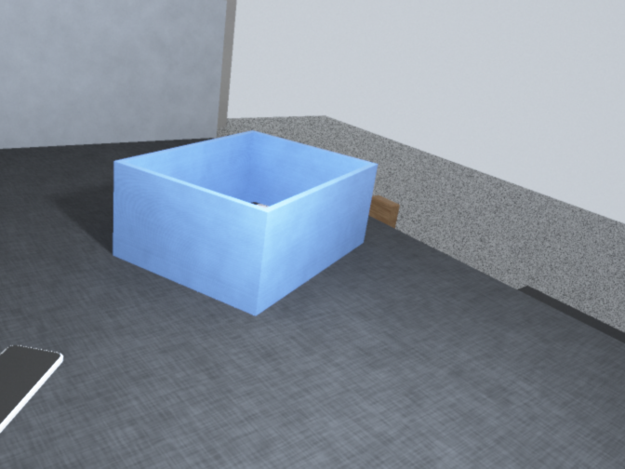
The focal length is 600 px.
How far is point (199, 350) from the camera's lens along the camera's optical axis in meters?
0.807

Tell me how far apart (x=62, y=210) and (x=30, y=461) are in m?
0.685

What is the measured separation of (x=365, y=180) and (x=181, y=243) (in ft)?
1.279

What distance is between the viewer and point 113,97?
162.5cm

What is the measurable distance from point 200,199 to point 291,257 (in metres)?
0.173

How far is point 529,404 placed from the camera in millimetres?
799

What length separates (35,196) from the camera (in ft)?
4.035

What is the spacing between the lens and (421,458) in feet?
2.214

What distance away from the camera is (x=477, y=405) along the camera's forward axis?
2.563 ft

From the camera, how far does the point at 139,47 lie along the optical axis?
1.622 meters

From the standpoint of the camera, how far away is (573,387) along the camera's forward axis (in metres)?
0.851

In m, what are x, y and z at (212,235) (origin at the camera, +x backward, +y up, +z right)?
(-0.909, -0.002, -0.153)

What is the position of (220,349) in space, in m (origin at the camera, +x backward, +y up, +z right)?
(-0.816, -0.157, -0.126)

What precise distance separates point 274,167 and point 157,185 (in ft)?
1.286

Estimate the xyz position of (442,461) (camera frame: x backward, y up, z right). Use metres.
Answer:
(-0.675, -0.255, 0.146)

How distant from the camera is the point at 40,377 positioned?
0.698m
